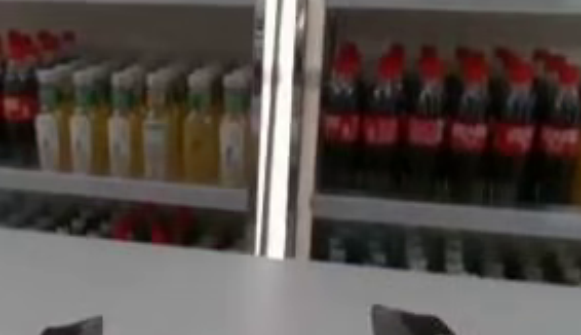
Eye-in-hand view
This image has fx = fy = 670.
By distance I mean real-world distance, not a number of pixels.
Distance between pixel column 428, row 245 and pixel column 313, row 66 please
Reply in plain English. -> The direct distance between pixel column 428, row 245 and pixel column 313, row 66 works out to 0.45 metres.
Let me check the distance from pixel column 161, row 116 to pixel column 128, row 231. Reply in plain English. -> The distance separating pixel column 161, row 116 and pixel column 128, row 231 is roughly 0.24 metres.
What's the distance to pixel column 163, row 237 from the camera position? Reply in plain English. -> The range from the camera to pixel column 163, row 237 is 1.28 metres.
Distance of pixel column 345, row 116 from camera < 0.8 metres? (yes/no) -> no
